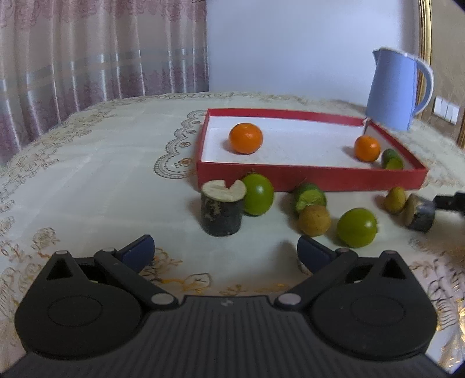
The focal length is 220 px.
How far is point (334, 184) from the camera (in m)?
0.205
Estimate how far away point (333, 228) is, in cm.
16.9
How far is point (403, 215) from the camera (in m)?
0.177
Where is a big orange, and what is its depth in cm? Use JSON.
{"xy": [246, 137], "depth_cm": 26.0}
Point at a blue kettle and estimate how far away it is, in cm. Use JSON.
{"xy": [391, 105], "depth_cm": 43.2}
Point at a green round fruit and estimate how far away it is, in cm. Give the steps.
Pixel: (259, 197)
Edges: (256, 173), (260, 215)
Span in pixels = √((260 - 256)² + (215 - 173)²) = 42 px
Actual span ≈ 3.5 cm
Depth = focal length · actual span / span in pixels = 220 · 3.5 / 42 = 18.3 cm
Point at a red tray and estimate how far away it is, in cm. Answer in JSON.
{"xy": [305, 146], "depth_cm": 30.2}
